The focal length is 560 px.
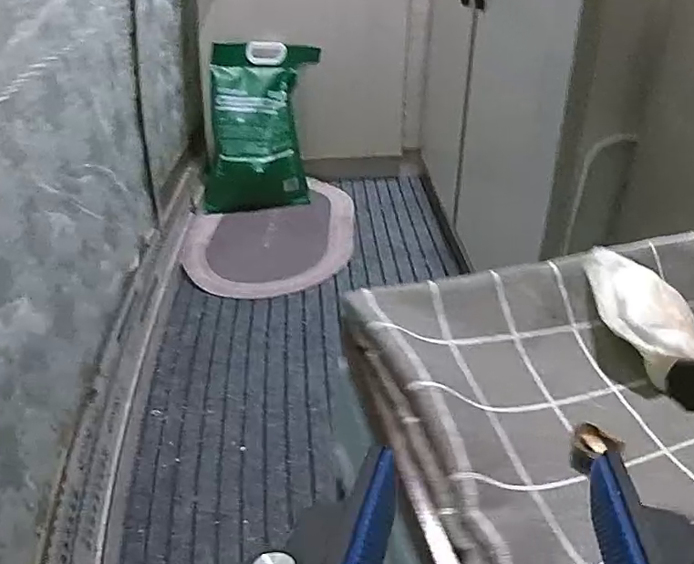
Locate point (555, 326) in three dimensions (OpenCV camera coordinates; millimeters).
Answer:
(100, 21, 257)

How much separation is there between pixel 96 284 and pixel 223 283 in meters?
0.384

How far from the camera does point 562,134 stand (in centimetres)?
58.8

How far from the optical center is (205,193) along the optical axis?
140.4 centimetres

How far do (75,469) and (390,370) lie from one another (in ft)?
1.845

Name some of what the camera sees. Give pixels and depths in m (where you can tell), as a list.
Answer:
- crumpled white wrapper (638, 303): 0.237 m
- oval mat (269, 244): 1.265 m
- striped blue floor mat (278, 353): 0.951 m
- small brown nut shell (593, 442)
- grey checked cloth (497, 373): 0.234 m
- green bag (255, 125): 1.327 m

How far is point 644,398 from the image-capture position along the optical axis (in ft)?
0.724

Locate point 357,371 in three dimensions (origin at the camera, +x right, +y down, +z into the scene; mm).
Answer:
(4, 40, 247)

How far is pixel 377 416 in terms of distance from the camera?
21.5 centimetres

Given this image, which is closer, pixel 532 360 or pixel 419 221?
pixel 532 360

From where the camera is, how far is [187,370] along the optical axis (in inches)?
36.34

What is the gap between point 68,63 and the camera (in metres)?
0.642

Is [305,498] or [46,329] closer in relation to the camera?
[46,329]

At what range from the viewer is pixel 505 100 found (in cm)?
78.2

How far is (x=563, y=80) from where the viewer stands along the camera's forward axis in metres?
0.571

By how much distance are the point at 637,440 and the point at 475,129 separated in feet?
2.731

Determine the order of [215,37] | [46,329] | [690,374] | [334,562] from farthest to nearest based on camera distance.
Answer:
1. [215,37]
2. [46,329]
3. [690,374]
4. [334,562]

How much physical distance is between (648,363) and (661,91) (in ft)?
1.284
